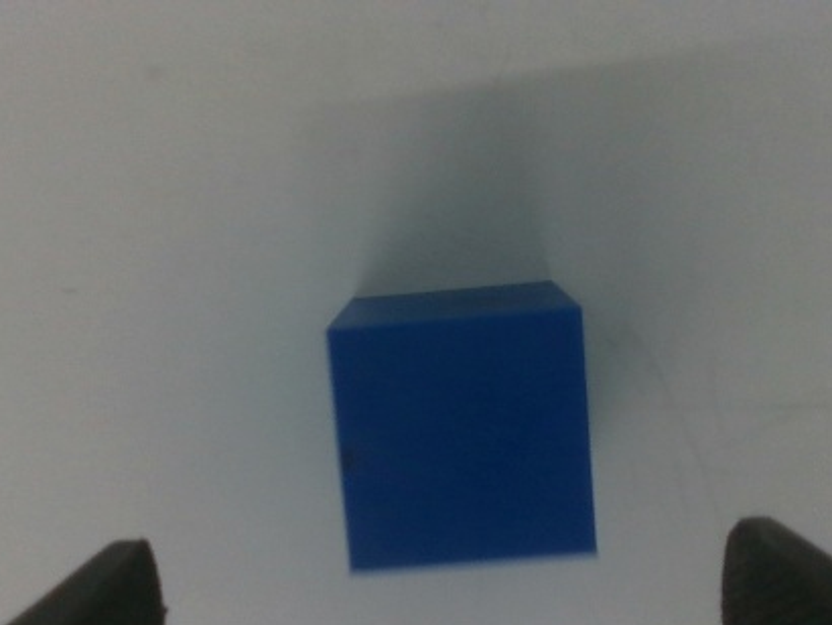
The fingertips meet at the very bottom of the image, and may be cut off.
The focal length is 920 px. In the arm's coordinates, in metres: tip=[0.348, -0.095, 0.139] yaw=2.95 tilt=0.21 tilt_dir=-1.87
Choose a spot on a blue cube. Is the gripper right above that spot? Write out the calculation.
Blue cube: pixel (459, 398)
Spot straight below the gripper: (437, 486)
Offset right in the picture ≈ 0.004 m
Offset up in the picture ≈ 0.017 m
Picture right, in the arm's axes = (cos(yaw), sin(yaw)) = (cos(2.95), sin(2.95)) = (-0.982, 0.190)
Picture up, in the arm's axes = (-sin(yaw), cos(yaw)) = (-0.190, -0.982)
Move = offset right × picture right + offset up × picture up = 0.004 × (-0.982, 0.190) + 0.017 × (-0.190, -0.982) = (-0.007, -0.016) m
Target = tip + move = (0.348, -0.095) + (-0.007, -0.016) = (0.341, -0.111) m
Length of the move = √((-0.007)² + (-0.016)²) = 0.017 m
Lined up (within 0.02 m)? 0.017 < 0.02, so yes
